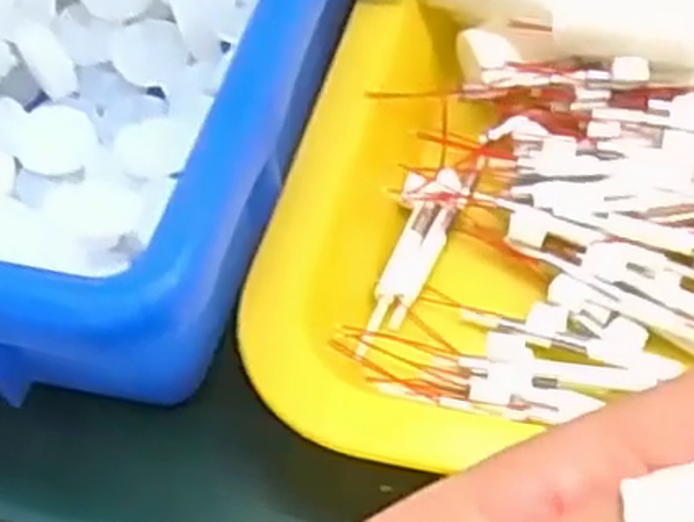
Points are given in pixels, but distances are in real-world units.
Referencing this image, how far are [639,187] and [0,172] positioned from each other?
0.546ft

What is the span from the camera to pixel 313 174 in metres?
0.257

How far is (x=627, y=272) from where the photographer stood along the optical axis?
0.251m

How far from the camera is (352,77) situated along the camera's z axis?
10.76 inches

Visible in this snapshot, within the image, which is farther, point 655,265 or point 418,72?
point 418,72

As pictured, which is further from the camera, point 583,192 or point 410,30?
point 410,30

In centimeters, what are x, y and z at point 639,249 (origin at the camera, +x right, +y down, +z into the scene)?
(7.2, -0.3, 25.4)

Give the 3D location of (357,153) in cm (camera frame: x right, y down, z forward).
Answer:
(0.3, -2.7, 26.3)

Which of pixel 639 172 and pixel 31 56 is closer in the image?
pixel 639 172

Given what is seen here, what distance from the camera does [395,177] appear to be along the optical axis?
0.274 meters

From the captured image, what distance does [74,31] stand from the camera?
0.306 metres

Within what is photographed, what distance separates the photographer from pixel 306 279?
0.242 meters

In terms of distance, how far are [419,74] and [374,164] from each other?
0.038m

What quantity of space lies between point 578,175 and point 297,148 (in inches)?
2.83

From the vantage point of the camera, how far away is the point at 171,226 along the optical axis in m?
0.211

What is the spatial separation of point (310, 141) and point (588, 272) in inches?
2.98

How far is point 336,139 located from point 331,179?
1.1 cm

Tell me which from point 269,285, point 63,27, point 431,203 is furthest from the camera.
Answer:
point 63,27

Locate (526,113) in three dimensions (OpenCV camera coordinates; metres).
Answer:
(0.050, -0.040, 0.287)

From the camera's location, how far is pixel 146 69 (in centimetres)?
30.8

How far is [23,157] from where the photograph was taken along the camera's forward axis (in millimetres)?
288

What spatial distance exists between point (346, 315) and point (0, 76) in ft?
0.426

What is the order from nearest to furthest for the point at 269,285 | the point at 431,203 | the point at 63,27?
the point at 269,285, the point at 431,203, the point at 63,27
